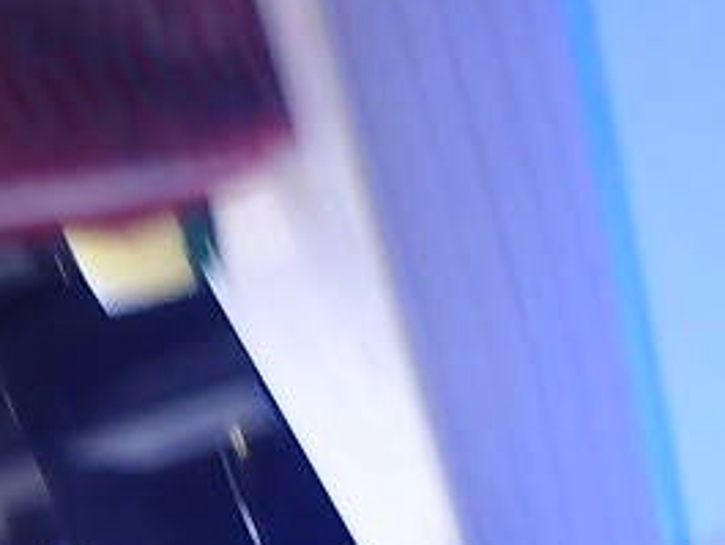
**ok so the spot at (666, 236) and the spot at (294, 387), which one is further away from the camera in this shot**
The spot at (294, 387)

**Work out how far the spot at (294, 387) is from the spot at (411, 138).**
141 mm

**How far is the spot at (548, 373) from me, looking through this camera?**
128 mm

